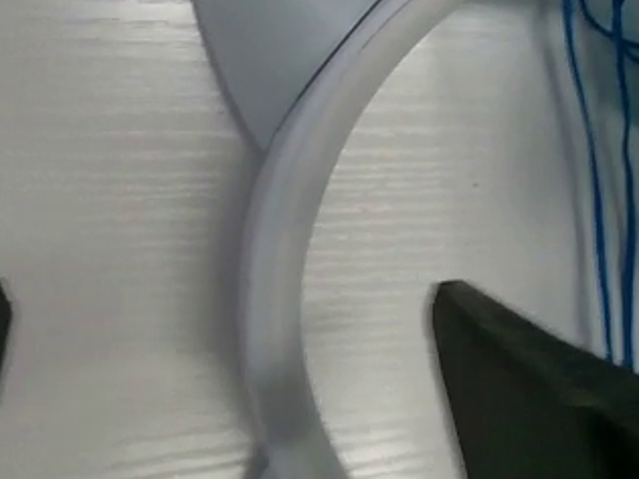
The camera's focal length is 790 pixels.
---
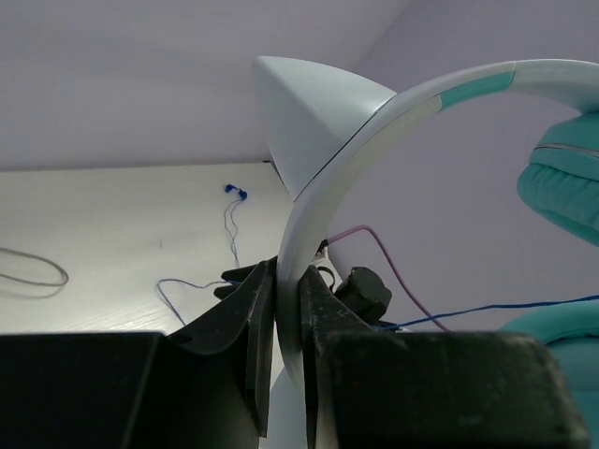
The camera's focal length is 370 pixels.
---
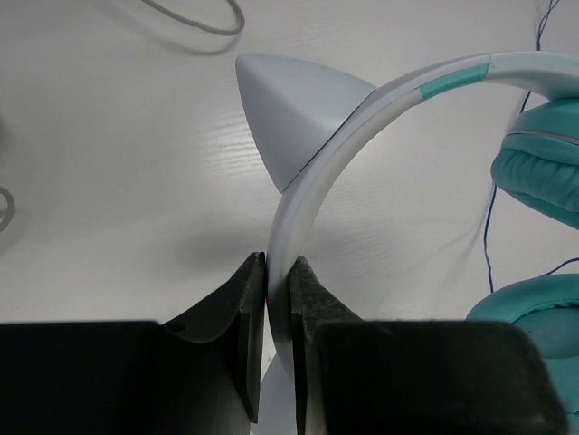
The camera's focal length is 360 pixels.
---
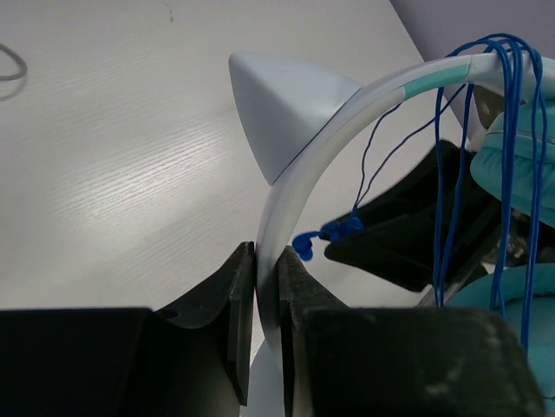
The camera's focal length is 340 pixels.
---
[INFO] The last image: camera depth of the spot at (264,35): 487 millimetres.
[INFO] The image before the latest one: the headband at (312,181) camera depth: 116 millimetres.
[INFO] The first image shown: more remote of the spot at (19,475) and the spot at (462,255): The spot at (462,255).
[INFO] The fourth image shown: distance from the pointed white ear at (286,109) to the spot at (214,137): 312 millimetres.
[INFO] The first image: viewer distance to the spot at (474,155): 202 millimetres.
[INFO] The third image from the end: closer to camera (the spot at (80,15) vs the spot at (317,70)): The spot at (317,70).
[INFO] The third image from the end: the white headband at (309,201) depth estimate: 118 millimetres.
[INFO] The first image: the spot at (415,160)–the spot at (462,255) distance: 27 millimetres.
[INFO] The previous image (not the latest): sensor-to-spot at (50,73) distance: 274 millimetres.
